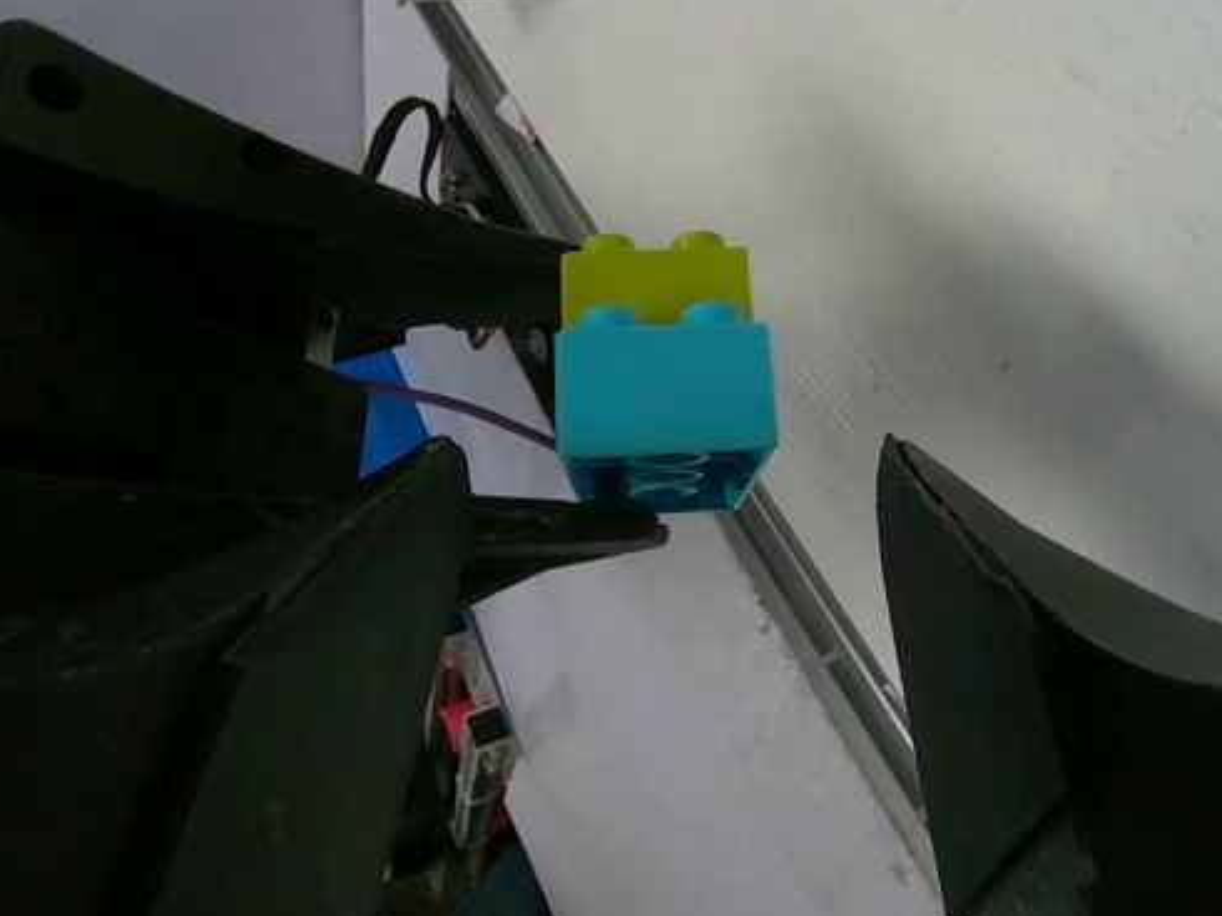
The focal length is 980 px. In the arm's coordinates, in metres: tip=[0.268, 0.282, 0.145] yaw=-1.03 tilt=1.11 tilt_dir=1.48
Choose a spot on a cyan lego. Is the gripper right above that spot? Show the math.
Cyan lego: pixel (668, 406)
Spot straight below the gripper: (737, 441)
Gap right in the image ≈ 0.005 m (measured in the arm's xy plane; from this camera angle, the point appears left of the landing spot)
Gap up in the image ≈ 0.010 m
Image right, in the arm's axes = (cos(yaw), sin(yaw)) = (cos(-1.03), sin(-1.03)) = (0.515, -0.857)
Image up, in the arm's axes = (-sin(yaw), cos(yaw)) = (0.857, 0.515)
Move = gap right · image right + gap up · image up = 0.005 · (0.515, -0.857) + 0.010 · (0.857, 0.515) = (0.011, 0.001) m
New position = tip + move = (0.268, 0.282) + (0.011, 0.001) = (0.279, 0.283) m
Distance to move = √(0.011² + 0.001²) = 0.011 m
Lined up (within 0.02 m)? 0.011 < 0.02, so yes
